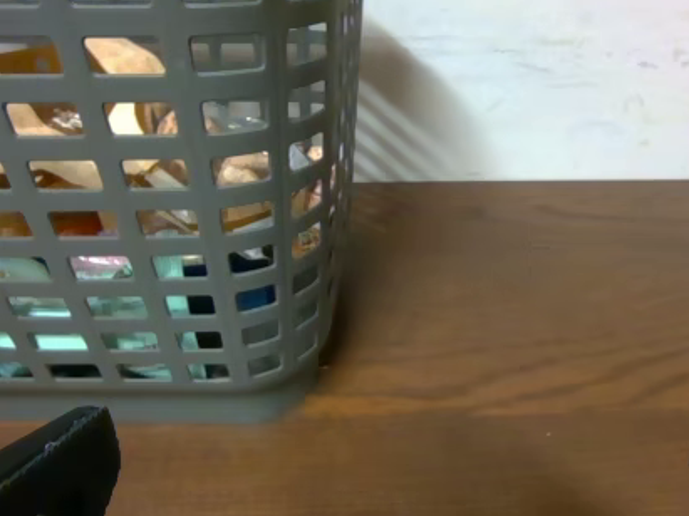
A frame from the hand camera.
Judging by eye, the pale wall located at (632,56) is 534 millimeters from the camera.
The range from the camera to the spot at pixel (304,510) is 278 millimeters.
From the lens, the spot at pixel (396,391) is about 344 millimeters away.
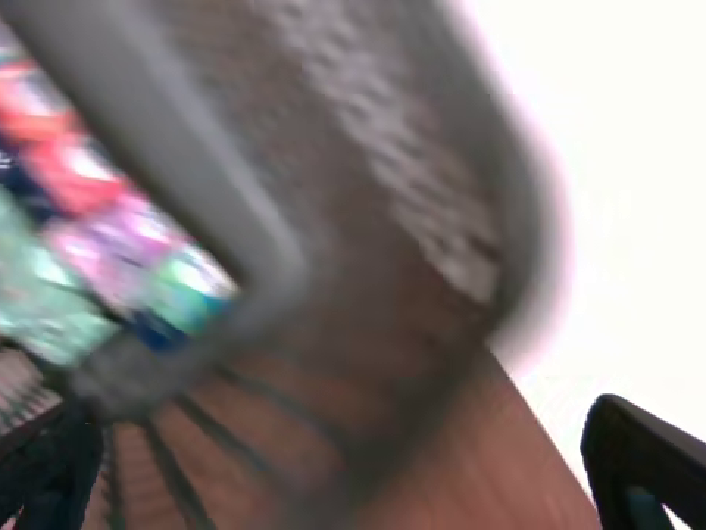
Judging by eye, the packets located at (69,221) are 333 millimeters from the camera.
The range from the camera to the spot at pixel (556,122) is 368 millimeters.
From the lens, the spot at pixel (236,401) is about 448 millimeters away.
